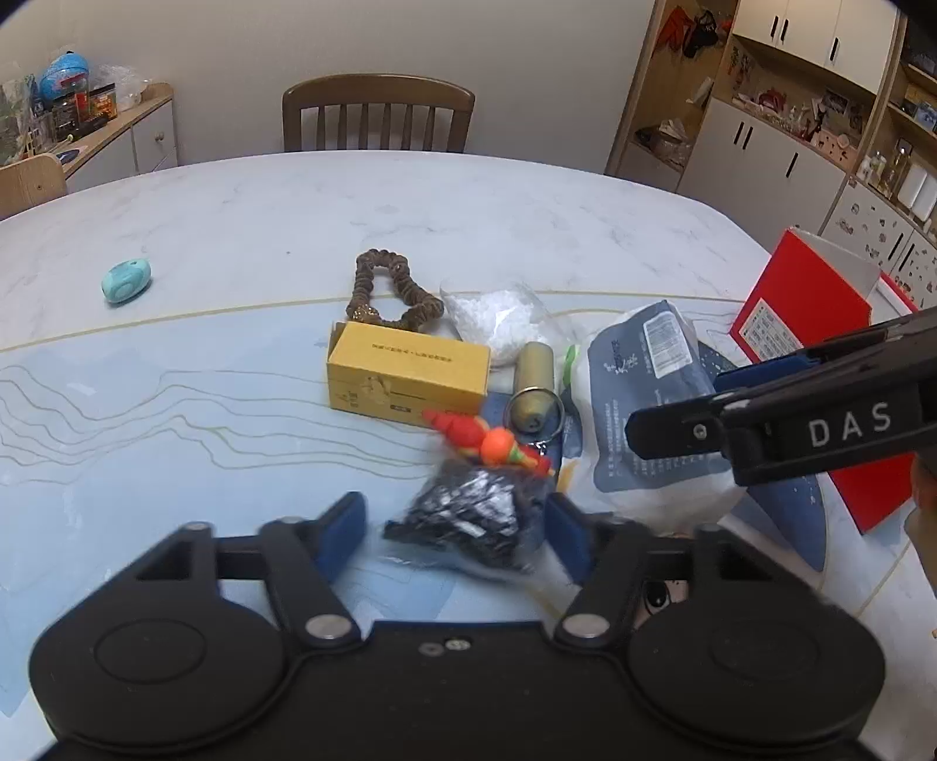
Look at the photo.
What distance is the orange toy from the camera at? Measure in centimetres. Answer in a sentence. From the viewpoint of this photo, the orange toy is 17.0 centimeters away.
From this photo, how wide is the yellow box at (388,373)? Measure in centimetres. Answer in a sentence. To fit around the yellow box at (388,373), the fingers should spread 4.2 centimeters.
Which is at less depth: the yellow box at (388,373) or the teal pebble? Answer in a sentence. Of the teal pebble and the yellow box at (388,373), the one nearer the lens is the yellow box.
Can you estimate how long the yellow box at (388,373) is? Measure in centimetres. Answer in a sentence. Physically, the yellow box at (388,373) is about 7.0 centimeters in length.
